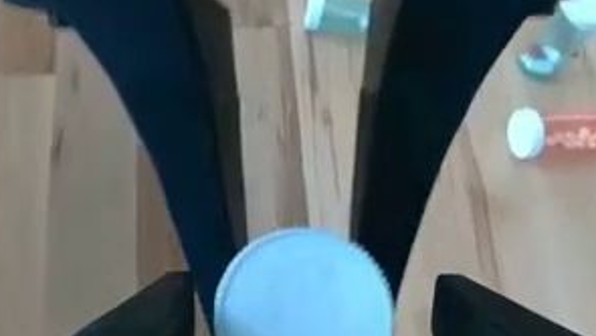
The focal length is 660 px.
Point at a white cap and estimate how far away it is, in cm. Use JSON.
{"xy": [306, 296], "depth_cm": 9.5}
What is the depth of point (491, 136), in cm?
37.1
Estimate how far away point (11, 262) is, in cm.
31.9
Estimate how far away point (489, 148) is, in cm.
36.8
